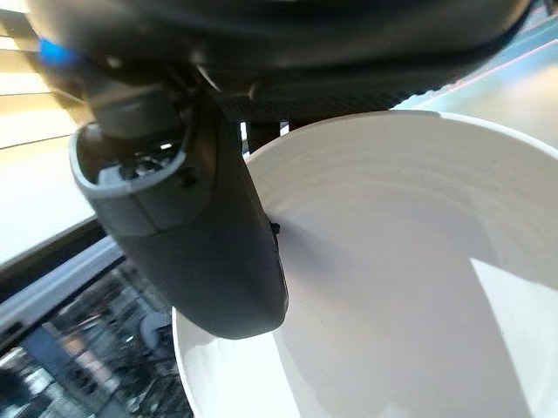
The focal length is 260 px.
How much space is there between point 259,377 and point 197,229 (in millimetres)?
110

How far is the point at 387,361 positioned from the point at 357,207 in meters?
0.07

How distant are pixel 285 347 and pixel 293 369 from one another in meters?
0.01

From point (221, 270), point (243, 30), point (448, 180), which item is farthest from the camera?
point (448, 180)

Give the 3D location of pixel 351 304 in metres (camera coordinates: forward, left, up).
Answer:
(0.133, -0.036, -0.043)

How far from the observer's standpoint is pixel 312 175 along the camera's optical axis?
115mm

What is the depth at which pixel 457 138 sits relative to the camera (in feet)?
0.31

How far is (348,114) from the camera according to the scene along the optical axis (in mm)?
92

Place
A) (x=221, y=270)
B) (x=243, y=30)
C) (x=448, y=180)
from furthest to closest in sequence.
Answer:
(x=448, y=180) → (x=221, y=270) → (x=243, y=30)

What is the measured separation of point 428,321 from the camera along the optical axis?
121 mm

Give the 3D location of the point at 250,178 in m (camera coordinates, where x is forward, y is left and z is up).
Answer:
(0.072, 0.008, 0.011)

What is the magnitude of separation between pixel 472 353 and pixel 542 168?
0.08m

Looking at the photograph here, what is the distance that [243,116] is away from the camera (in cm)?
7.7

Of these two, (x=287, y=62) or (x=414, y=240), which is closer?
(x=287, y=62)

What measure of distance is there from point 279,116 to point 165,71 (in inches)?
1.57

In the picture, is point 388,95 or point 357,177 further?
point 357,177

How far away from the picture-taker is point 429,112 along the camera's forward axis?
9.2 cm

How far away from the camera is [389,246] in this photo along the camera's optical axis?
125mm

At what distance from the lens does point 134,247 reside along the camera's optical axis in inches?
2.48

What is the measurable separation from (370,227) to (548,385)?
0.293ft

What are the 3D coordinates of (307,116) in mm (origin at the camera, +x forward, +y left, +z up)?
(87, -9, 33)

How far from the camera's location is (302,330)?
137mm

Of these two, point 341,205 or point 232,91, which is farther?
point 341,205
